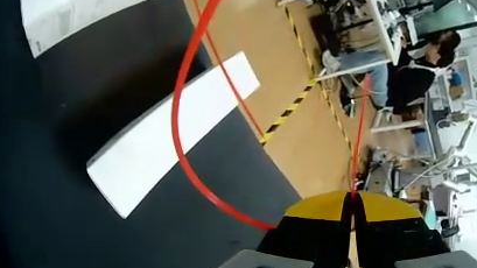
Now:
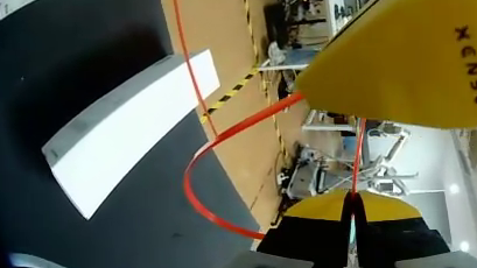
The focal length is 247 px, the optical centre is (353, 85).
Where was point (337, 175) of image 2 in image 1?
[412, 173]
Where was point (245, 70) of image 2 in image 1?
[303, 83]
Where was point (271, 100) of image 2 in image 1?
[334, 108]
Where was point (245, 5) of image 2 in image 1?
[289, 20]
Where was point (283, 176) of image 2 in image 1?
[358, 181]
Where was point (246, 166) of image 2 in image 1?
[318, 175]
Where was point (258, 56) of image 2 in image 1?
[313, 67]
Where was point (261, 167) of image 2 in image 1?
[334, 174]
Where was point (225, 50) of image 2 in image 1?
[277, 65]
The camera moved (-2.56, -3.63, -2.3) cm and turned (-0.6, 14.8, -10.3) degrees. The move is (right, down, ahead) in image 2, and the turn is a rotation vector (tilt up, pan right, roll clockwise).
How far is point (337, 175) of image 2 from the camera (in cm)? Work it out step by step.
In image 1: (412, 173)
Lens distortion: too large to triangulate
Depth by eye ≈ 269.0 cm
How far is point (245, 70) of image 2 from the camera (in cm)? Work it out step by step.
In image 1: (303, 83)
Lens distortion: too large to triangulate
Depth by eye ≈ 182.8 cm
